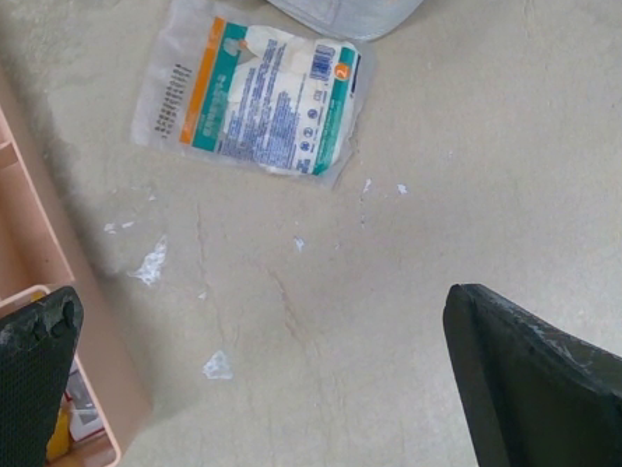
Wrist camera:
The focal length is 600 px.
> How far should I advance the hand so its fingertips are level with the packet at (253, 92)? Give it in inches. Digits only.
8.2
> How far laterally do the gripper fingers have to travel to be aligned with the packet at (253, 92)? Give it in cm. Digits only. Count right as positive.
-2.3
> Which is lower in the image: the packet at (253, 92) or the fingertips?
the fingertips
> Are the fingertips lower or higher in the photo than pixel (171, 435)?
higher
